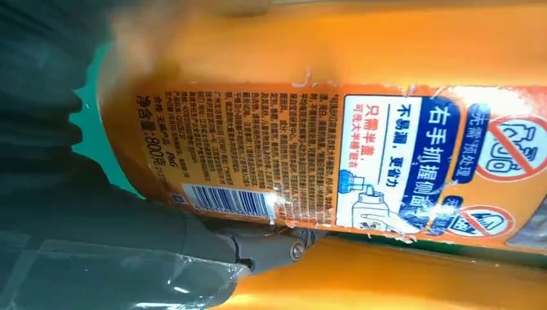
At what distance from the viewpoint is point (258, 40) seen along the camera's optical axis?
2.76 inches

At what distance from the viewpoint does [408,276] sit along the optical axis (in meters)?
0.127

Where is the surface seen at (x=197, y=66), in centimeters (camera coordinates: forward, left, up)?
(7.2, 2.0, 2.4)

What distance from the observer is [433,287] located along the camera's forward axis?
12.2cm

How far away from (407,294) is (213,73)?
0.121 meters

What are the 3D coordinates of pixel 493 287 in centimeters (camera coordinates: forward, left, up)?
(12.1, -9.6, -5.7)

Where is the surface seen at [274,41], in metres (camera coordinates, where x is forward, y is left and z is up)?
(0.069, 0.000, 0.028)

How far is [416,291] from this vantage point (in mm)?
121

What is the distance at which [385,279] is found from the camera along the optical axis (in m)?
0.127

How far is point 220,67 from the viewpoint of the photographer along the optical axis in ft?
0.235

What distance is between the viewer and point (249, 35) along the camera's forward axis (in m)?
0.071

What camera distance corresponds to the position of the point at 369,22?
62 mm

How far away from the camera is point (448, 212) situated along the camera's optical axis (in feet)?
0.246
